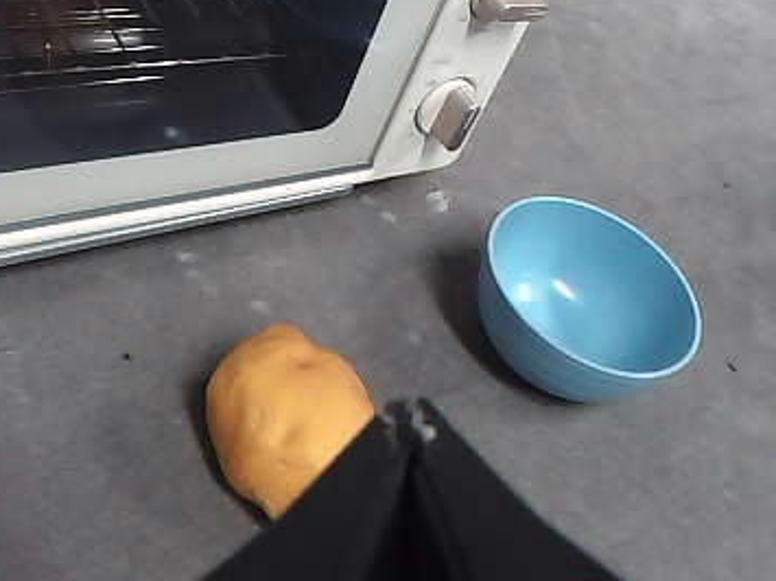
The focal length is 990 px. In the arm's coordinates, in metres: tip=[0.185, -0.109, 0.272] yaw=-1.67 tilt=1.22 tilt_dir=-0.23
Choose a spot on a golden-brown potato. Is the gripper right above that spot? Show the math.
Golden-brown potato: at (285, 416)
Going straight down, the gripper lands: below the picture
Gap right in the picture ≈ 0.022 m
Gap up in the picture ≈ 0.173 m
Picture right, in the arm's axes = (cos(yaw), sin(yaw)) = (cos(-1.67), sin(-1.67)) = (-0.099, -0.995)
Picture up, in the arm's axes = (-sin(yaw), cos(yaw)) = (0.995, -0.099)
Move = gap right × picture right + gap up × picture up = 0.022 × (-0.099, -0.995) + 0.173 × (0.995, -0.099) = (0.170, -0.039) m
Target = tip + move = (0.185, -0.109) + (0.170, -0.039) = (0.355, -0.148) m
Length of the move = √(0.170² + (-0.039)²) = 0.174 m
Lined up (within 0.02 m)? 0.174 ≥ 0.02, so no
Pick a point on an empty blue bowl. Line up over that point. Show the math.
Empty blue bowl: at (589, 300)
Going straight down, the gripper lands: below the picture
Gap right in the picture ≈ 0.193 m
Gap up in the picture ≈ 0.321 m
Picture right, in the arm's axes = (cos(yaw), sin(yaw)) = (cos(-1.67), sin(-1.67)) = (-0.099, -0.995)
Picture up, in the arm's axes = (-sin(yaw), cos(yaw)) = (0.995, -0.099)
Move = gap right × picture right + gap up × picture up = 0.193 × (-0.099, -0.995) + 0.321 × (0.995, -0.099) = (0.300, -0.224) m
Target = tip + move = (0.185, -0.109) + (0.300, -0.224) = (0.485, -0.333) m
Length of the move = √(0.300² + (-0.224)²) = 0.374 m
Lined up to begin with (within 0.02 m)? 0.374 ≥ 0.02, so no
